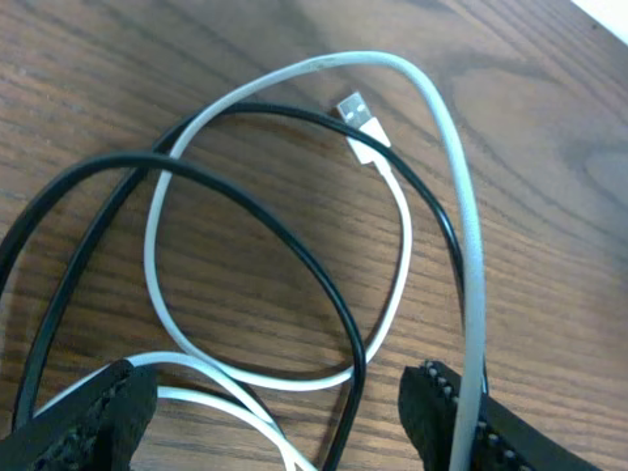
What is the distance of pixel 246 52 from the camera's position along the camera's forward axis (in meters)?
0.155

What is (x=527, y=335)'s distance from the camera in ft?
0.707

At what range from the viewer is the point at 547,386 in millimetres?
218

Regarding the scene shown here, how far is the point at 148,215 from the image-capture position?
0.426ft

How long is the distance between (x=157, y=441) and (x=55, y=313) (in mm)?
49

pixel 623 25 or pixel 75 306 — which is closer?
pixel 75 306

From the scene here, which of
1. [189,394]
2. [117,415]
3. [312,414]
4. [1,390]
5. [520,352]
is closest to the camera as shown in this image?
[117,415]

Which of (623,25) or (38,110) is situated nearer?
(38,110)

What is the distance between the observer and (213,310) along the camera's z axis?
13.7 cm

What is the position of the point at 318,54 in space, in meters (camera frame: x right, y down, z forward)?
(0.001, -0.073, 0.173)

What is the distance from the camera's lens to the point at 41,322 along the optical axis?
0.109 m

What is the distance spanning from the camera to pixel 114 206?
4.84 inches

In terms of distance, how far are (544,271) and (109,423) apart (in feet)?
0.720

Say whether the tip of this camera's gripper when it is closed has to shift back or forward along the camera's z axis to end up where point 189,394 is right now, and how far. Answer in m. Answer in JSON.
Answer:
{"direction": "forward", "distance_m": 0.033}

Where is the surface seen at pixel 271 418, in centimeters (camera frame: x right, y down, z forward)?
(-1.5, 6.1, 14.2)

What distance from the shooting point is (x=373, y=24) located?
0.623 feet

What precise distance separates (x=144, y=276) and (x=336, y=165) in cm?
8.5

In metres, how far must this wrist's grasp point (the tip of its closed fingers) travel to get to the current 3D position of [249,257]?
0.059

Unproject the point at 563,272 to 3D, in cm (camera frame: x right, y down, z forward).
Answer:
(13.2, 2.0, 23.7)

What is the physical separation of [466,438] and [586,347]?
206 mm

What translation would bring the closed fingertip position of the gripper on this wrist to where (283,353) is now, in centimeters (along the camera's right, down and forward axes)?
(-0.2, 0.7, 5.3)

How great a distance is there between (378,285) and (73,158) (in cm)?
11.8

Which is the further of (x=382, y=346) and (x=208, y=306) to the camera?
(x=382, y=346)

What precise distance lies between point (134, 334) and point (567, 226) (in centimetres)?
23.0

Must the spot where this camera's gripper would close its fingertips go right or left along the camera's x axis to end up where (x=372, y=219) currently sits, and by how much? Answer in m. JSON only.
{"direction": "right", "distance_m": 0.032}

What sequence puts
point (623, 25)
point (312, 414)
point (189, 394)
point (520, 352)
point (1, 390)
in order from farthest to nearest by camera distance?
point (623, 25) → point (520, 352) → point (312, 414) → point (189, 394) → point (1, 390)

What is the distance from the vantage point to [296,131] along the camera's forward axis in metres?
0.162
